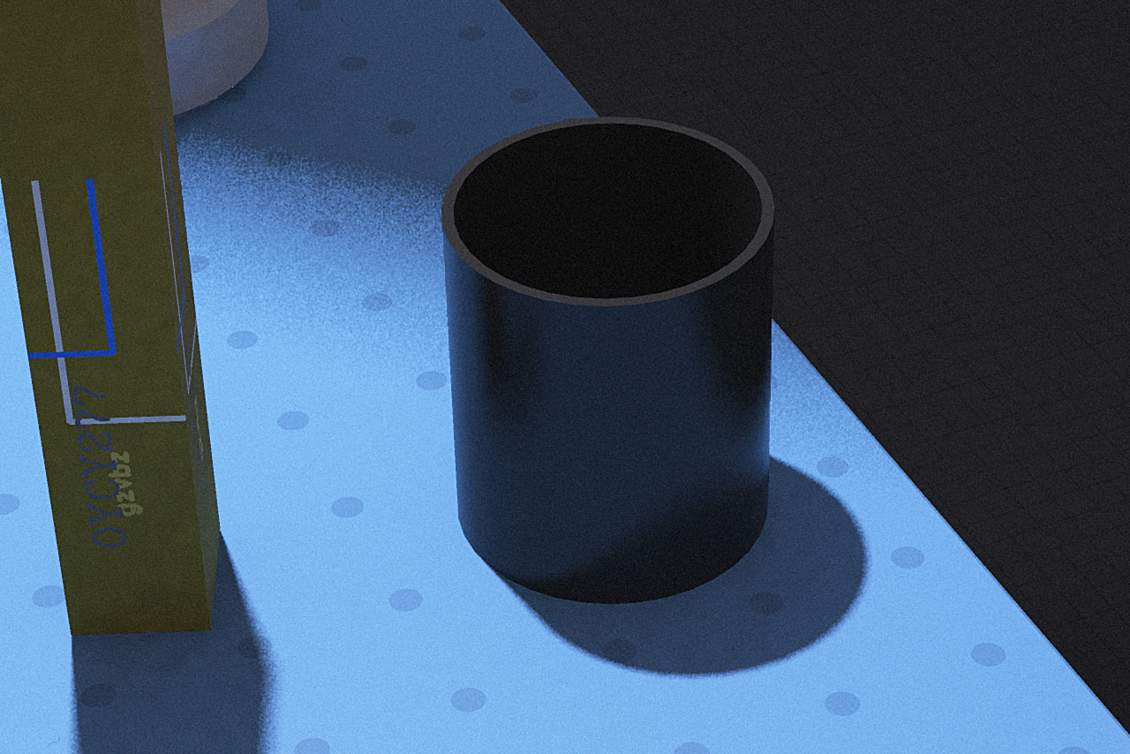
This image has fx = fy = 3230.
Input: Let me know how far beyond point (136, 49) point (293, 423) sits along the viewing direction.
Options: 17 cm | 11 cm
Output: 17 cm
Input: Point (4, 77) is how far from the camera?
Options: 37 cm | 72 cm | 19 cm
Output: 72 cm
Input: Distance of the mug at pixel (610, 390) relative to point (691, 577)?
Options: 3 cm | 7 cm
Output: 7 cm
Input: the depth at point (681, 440)?
Options: 80 cm | 45 cm | 26 cm
Output: 80 cm
Input: Estimate the camera's range to the mug at pixel (610, 390).
Options: 78 cm | 111 cm
Output: 78 cm
Input: Report the point-to-point distance between point (136, 49) and point (577, 303).
Options: 18 cm | 27 cm | 12 cm
Output: 12 cm
Input: Based on this photo, what's the distance between point (143, 479) and point (293, 423)?
Options: 15 cm | 7 cm | 10 cm
Output: 10 cm
Input: Could you check if point (143, 479) is closer to the camera than 120 cm?
Options: No | Yes
Output: Yes
